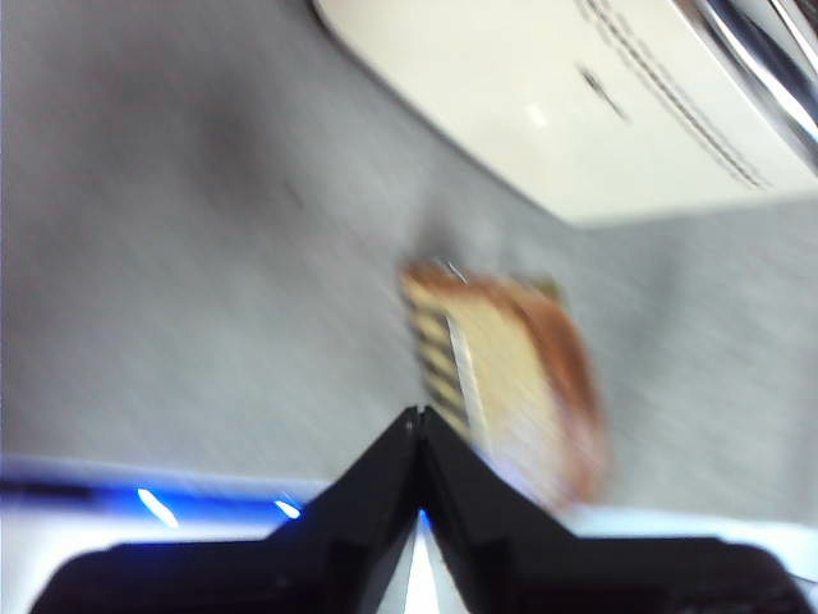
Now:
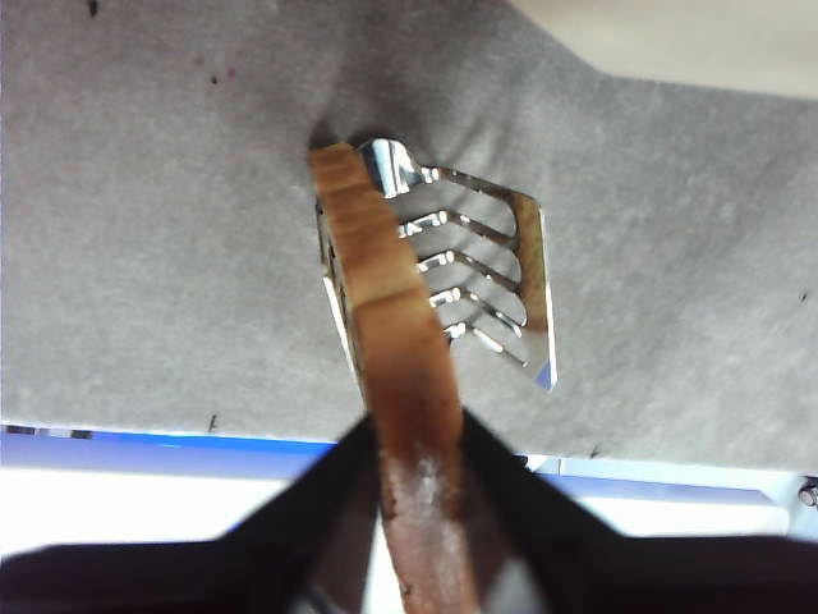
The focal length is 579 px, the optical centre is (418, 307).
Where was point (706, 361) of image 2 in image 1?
[661, 429]
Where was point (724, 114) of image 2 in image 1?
[632, 249]
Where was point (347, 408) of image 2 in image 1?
hidden
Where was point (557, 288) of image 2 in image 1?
hidden
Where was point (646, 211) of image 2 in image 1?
[600, 313]
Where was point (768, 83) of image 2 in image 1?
[675, 202]
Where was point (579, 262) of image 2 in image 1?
hidden
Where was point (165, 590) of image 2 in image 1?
on the gripper
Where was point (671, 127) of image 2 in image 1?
[605, 257]
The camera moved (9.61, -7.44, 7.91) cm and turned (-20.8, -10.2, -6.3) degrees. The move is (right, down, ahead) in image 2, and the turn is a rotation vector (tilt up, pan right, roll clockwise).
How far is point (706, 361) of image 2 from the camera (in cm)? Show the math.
Same point in image 1: (661, 429)
Lens distortion: small
Without the rotation = (661, 429) rotated by (20.8, 10.2, 6.3) degrees = (783, 252)
Disparity in y = 252 − 361 = -109 px
Pixels from centre = 252 − 307 = -55 px
Depth = (focal length × move down − pixels from centre × move ahead) / disparity = (579 × (-7.44) − (-55) × 7.91) / (-109) = (-4307.76 − (-435.05)) / (-109) = -3872.71 / (-109) = 35.5 cm
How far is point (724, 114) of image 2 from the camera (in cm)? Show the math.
Same point in image 1: (632, 249)
Lens distortion: small
Without the rotation = (632, 249) rotated by (20.8, 10.2, 6.3) degrees = (811, 38)
Disparity in x = 811 − 724 = 87 px
Pixels from centre = 811 − 418 = 393 px
Depth = (focal length × move right − pixels from centre × move ahead) / disparity = (579 × 9.61 − 393 × 7.91) / 87 = (5564.19 − 3108.63) / 87 = 2455.56 / 87 = 28.2 cm
